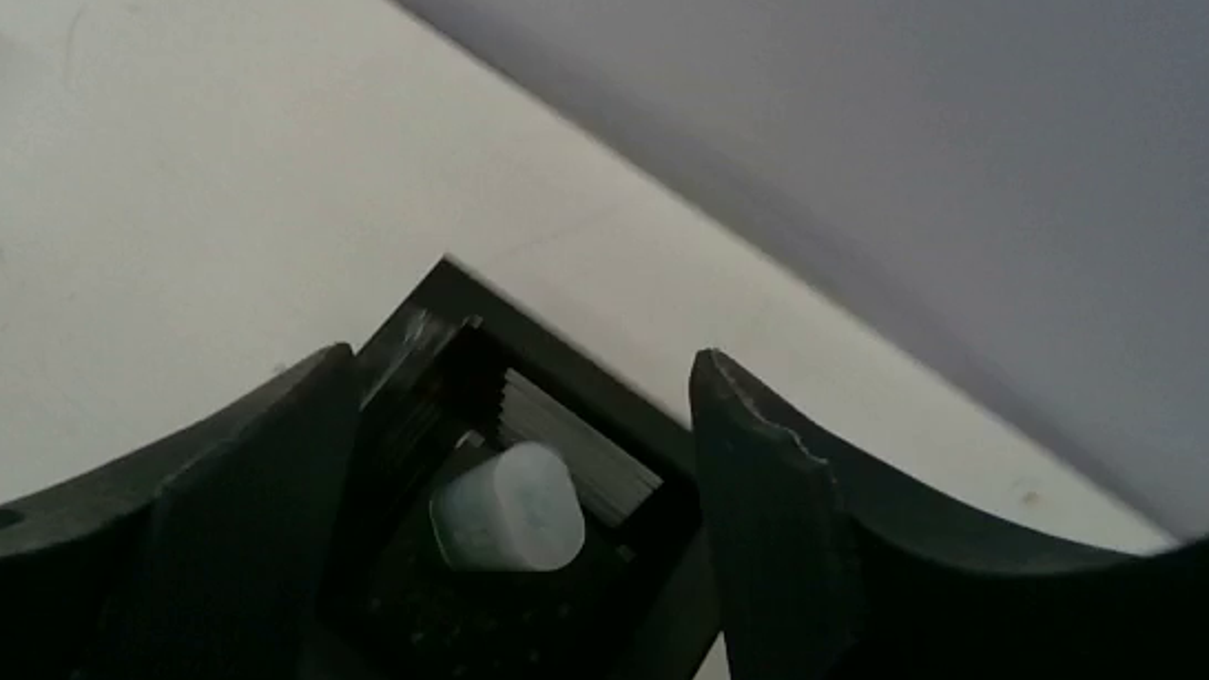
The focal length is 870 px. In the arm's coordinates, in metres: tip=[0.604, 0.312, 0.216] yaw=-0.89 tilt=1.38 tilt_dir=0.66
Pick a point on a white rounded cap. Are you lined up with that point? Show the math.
White rounded cap: pixel (503, 506)
Where the gripper would land if lowered straight down: (500, 482)
Error right in the picture ≈ 0.001 m
Error up in the picture ≈ -0.006 m
Picture right, in the arm's axes = (cos(yaw), sin(yaw)) = (cos(-0.89), sin(-0.89)) = (0.629, -0.777)
Picture up, in the arm's axes = (-sin(yaw), cos(yaw)) = (0.777, 0.629)
Move = error right × picture right + error up × picture up = 0.001 × (0.629, -0.777) + (-0.006) × (0.777, 0.629) = (-0.004, -0.005) m
Target = tip + move = (0.604, 0.312) + (-0.004, -0.005) = (0.600, 0.307) m
Distance to move = √((-0.004)² + (-0.005)²) = 0.006 m
Lined up (within 0.02 m)? 0.006 < 0.02, so yes
